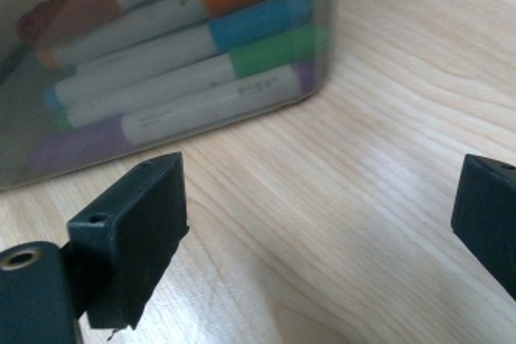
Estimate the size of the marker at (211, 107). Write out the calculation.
True span ≈ 14.9 cm
Opposite edges: (28, 163), (315, 76)
Span in the image = √((315 − 28)² + (163 − 76)²) = 300 px
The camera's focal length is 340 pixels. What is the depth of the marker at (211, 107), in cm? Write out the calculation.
Depth = focal length × true span / span in the image = 340 × 14.9 / 300 = 16.9 cm
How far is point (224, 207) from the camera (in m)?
0.142
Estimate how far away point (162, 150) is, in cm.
16.5
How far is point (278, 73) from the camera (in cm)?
15.5
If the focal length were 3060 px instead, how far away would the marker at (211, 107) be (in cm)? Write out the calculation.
Depth = focal length × true span / span in the image = 3060 × 14.9 / 300 = 152.0 cm
